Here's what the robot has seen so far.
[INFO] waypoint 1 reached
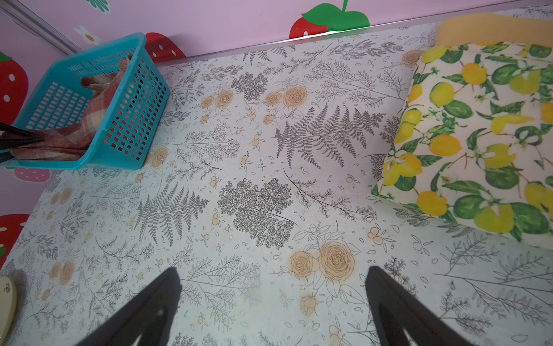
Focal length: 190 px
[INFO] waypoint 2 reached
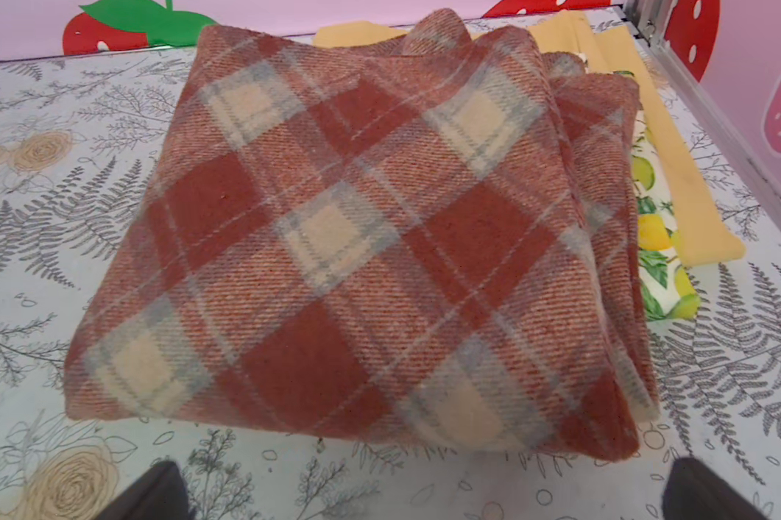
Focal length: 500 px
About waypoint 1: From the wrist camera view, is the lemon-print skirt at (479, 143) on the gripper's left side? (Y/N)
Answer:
N
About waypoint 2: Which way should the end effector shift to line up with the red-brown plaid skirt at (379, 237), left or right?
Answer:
The answer is left.
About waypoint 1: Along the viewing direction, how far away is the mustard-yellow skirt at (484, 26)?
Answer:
Maybe 9.3 inches.
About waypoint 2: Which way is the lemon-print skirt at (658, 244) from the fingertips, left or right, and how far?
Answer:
4.6 inches to the right, roughly.
